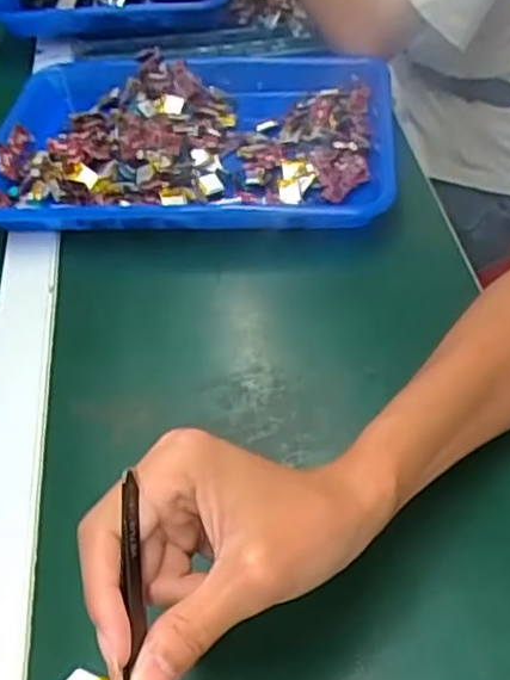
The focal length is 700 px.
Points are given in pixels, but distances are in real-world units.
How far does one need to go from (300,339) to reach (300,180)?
6.28 inches

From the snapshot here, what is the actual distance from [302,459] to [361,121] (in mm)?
357

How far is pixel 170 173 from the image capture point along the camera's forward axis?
1.962 ft

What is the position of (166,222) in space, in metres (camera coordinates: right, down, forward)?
(-0.065, -0.085, 0.565)

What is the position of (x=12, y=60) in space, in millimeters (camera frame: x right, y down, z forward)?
(-254, -288, 842)

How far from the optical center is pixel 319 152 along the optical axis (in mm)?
606

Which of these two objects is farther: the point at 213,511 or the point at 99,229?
the point at 99,229

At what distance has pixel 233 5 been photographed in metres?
0.817

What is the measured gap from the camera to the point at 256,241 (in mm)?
568

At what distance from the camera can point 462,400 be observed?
0.345m

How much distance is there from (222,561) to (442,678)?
12.8 centimetres

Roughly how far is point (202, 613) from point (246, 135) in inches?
18.81

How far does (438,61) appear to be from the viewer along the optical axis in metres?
0.870

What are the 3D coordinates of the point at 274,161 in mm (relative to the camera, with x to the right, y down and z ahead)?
(18, -142, 614)

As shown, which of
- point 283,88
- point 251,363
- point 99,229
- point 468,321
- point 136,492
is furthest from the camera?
point 283,88

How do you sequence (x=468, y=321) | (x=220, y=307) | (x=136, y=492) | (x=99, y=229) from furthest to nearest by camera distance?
(x=99, y=229) → (x=220, y=307) → (x=468, y=321) → (x=136, y=492)

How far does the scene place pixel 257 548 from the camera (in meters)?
0.257

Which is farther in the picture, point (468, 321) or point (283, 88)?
point (283, 88)

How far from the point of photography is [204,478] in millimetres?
273

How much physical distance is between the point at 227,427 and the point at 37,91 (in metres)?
0.442

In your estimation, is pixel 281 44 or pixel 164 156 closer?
pixel 164 156

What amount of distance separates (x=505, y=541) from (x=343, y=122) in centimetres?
40.6

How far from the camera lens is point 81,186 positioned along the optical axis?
59.6 cm
